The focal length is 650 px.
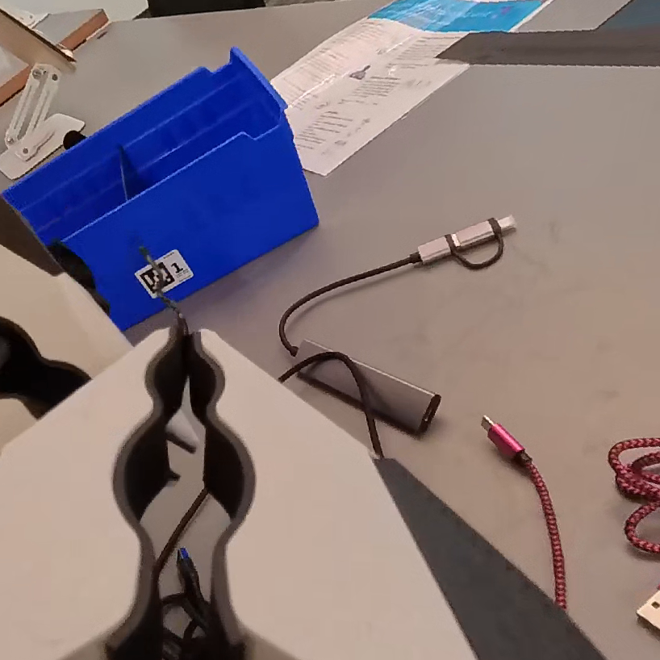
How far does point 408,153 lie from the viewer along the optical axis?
581 mm

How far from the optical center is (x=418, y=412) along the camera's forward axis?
1.161 ft

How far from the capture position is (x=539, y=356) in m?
0.37

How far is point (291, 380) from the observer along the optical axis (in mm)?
426

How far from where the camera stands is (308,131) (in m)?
0.69

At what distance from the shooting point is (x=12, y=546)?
0.07 meters

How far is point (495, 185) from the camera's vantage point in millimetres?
501

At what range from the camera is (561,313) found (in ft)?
1.28

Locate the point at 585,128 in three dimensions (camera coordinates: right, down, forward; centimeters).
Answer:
(16.4, -13.3, 51.3)

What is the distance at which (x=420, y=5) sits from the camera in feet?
2.60
